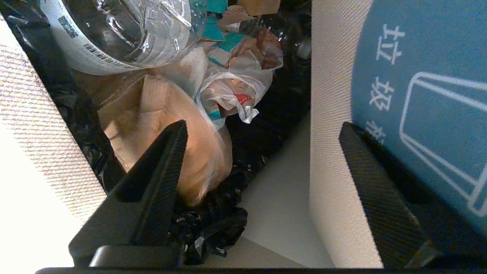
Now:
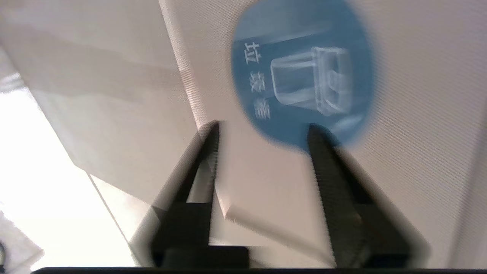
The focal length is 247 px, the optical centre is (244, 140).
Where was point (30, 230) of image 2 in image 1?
out of view
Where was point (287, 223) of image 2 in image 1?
out of view
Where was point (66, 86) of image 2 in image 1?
out of view
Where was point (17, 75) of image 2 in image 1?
out of view
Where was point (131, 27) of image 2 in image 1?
out of view
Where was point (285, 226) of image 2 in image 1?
out of view
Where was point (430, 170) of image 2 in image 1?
out of view
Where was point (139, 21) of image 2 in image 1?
out of view
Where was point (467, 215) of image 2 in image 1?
out of view
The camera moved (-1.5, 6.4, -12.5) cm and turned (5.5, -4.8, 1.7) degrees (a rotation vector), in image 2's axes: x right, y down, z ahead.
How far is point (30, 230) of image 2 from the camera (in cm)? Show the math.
Same point in image 1: out of view, so can't triangulate
Depth by eye ≈ 58.5 cm
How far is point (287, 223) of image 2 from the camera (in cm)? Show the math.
Same point in image 1: out of view, so can't triangulate
Depth by eye ≈ 22.5 cm
